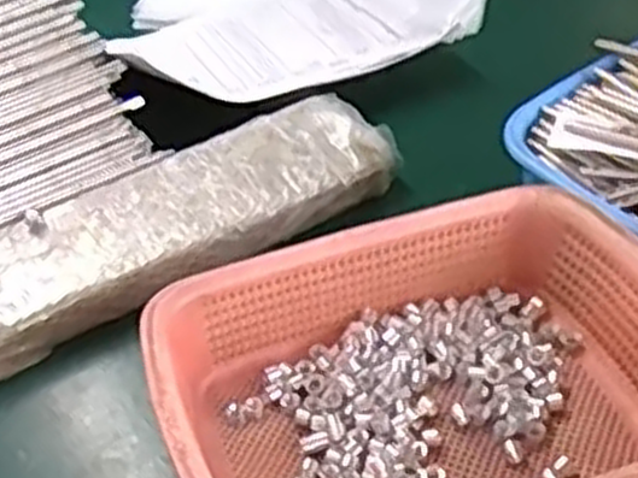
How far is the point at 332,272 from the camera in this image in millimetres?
613

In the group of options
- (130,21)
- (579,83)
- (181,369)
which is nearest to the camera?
(181,369)

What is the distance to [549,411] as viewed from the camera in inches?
23.13

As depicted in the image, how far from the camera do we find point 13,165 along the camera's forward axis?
0.720m

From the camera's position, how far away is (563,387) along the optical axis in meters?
0.599

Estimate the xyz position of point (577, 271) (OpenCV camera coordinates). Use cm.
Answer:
(15.6, 2.2, 62.4)

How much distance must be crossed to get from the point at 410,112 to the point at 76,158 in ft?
0.928

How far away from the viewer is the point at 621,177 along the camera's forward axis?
0.645 metres

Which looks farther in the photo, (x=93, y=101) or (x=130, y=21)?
(x=130, y=21)

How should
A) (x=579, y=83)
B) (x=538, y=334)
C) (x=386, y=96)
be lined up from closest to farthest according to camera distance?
(x=538, y=334) < (x=579, y=83) < (x=386, y=96)

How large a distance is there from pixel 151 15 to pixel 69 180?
12.57 inches

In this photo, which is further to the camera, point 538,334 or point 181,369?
point 538,334

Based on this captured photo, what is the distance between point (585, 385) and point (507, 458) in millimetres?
72

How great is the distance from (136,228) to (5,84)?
18.6cm

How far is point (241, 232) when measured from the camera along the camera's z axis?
686 millimetres

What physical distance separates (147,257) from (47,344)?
3.62 inches

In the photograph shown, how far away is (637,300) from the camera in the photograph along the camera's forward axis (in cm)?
58.2

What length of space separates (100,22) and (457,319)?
47.6cm

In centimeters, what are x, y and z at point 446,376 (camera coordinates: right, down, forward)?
(7.7, 8.5, 60.3)

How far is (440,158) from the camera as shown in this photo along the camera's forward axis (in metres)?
0.839

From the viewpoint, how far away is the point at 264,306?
60.4 cm

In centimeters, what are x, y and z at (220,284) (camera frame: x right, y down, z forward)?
(-6.0, 2.8, 58.3)

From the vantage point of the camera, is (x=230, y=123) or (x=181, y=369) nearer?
(x=181, y=369)
